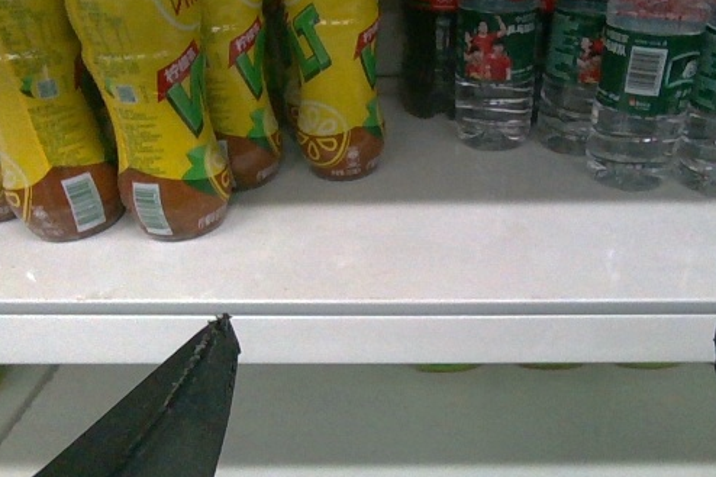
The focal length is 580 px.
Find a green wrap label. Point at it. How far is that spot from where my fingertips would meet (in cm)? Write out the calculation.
Where the fingertips would meet: at (473, 345), depth ≈ 10.0 cm
Green wrap label: at (647, 68), depth ≈ 38.3 cm
Ahead = object depth − fingertip depth = 38.3 − 10.0 = 28.3 cm
Right of the fingertips ≈ 13.9 cm
Down from the fingertips ≈ -11.9 cm
Total distance = √(ahead² + right² + down²) = √(28.3² + 13.9² + (-11.9)²) = 33.7 cm
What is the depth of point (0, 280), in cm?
33.7
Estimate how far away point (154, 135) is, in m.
0.331
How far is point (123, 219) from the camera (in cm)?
39.2
